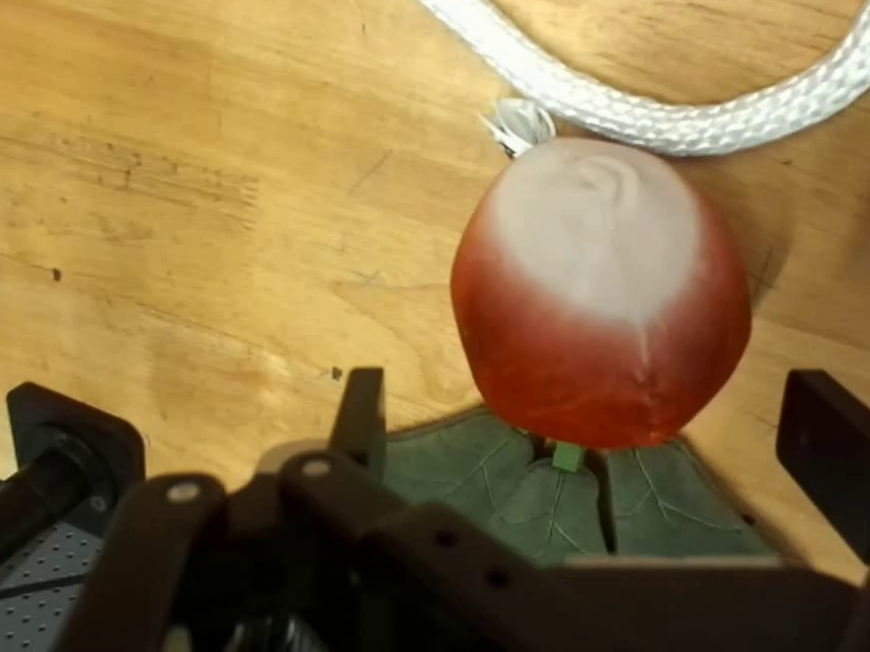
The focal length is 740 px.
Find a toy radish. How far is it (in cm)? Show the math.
Location: (601, 293)
Edges: (460, 239), (741, 359)
Span in the image = √((741 - 460)² + (359 - 239)²) = 306 px
True span ≈ 7.5 cm
Distance = focal length × true span / span in the image = 740 × 7.5 / 306 = 18.1 cm
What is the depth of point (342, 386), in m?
0.298
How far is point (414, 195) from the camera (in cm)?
25.1
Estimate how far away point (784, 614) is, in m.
0.087
